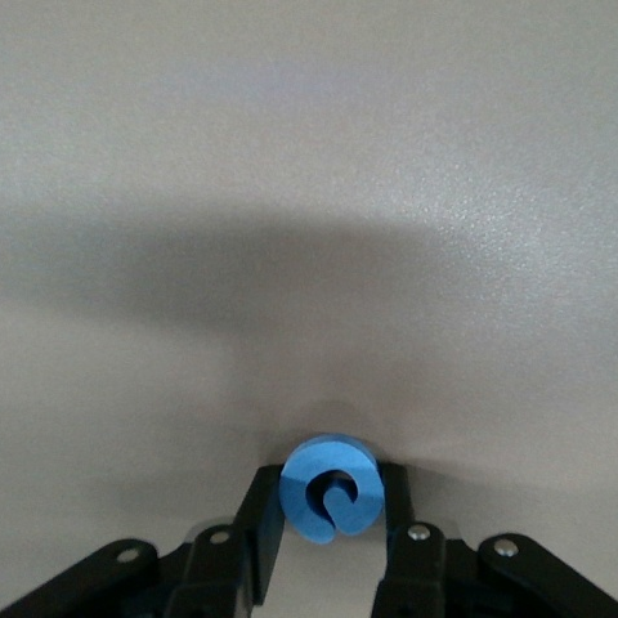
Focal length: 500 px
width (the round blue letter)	1.2 in.
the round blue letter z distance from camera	5.6 in.
